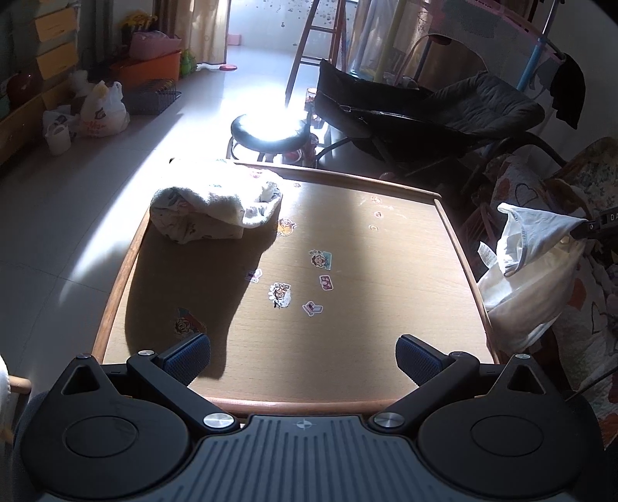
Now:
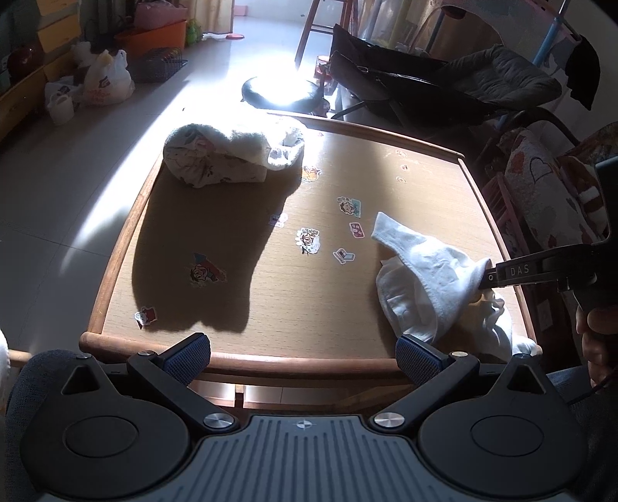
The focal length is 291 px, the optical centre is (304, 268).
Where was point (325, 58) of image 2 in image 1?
[314, 91]
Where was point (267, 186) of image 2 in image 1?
[244, 242]
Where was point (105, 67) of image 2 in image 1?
[101, 98]
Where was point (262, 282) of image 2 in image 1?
[237, 334]
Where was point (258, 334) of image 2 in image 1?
[233, 381]
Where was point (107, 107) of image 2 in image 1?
[103, 138]
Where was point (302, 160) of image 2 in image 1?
[278, 214]
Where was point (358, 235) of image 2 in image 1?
[327, 288]
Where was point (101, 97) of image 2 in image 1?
[96, 128]
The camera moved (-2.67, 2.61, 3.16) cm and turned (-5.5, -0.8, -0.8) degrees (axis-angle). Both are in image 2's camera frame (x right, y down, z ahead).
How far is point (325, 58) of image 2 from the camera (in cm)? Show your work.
In image 1: (314, 91)
Lens distortion: too large to triangulate
Depth ≈ 152.6 cm
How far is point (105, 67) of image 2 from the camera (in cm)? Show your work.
In image 1: (101, 98)
Lens distortion: too large to triangulate
Depth ≈ 99.7 cm
